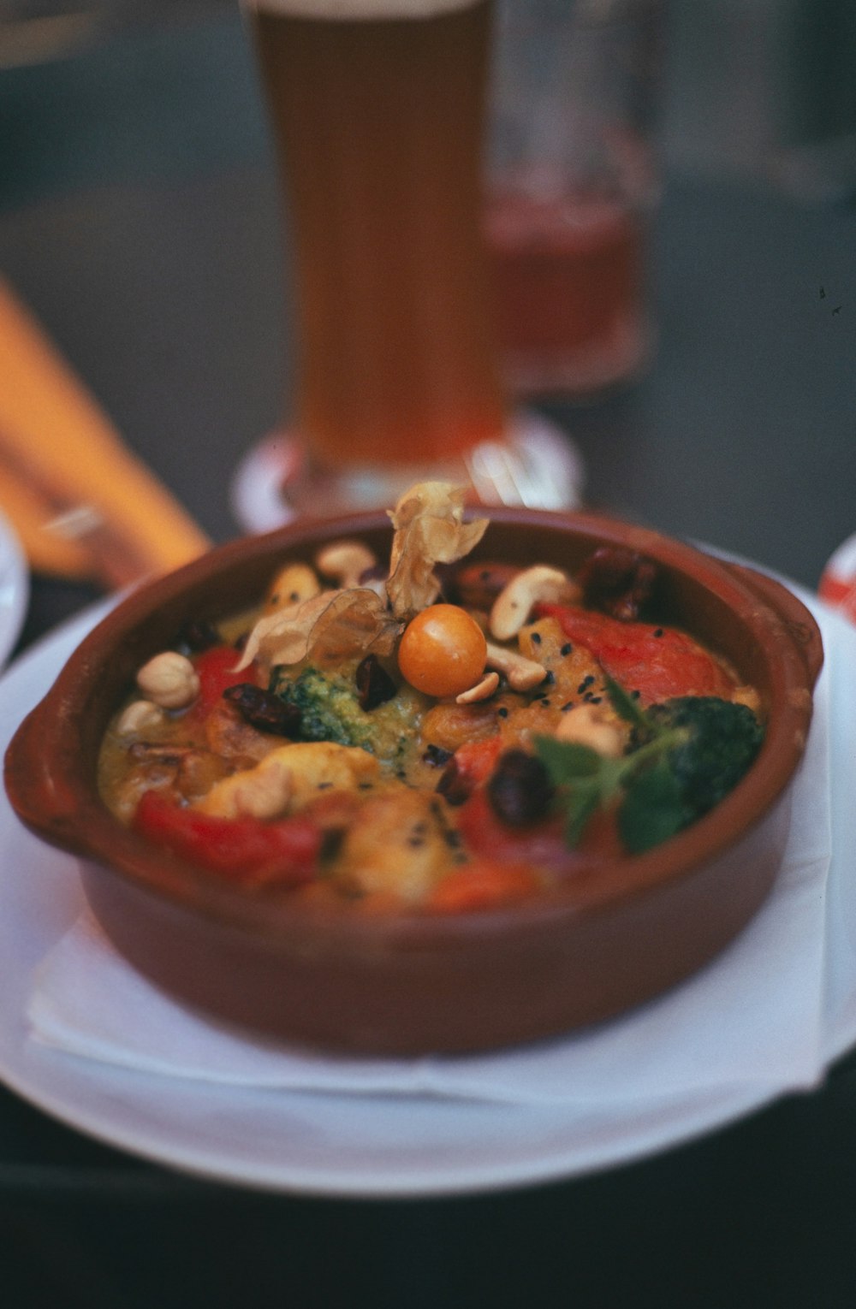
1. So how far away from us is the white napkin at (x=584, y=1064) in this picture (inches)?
15.3
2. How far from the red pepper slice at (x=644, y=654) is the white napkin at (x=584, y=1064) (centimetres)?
10.5
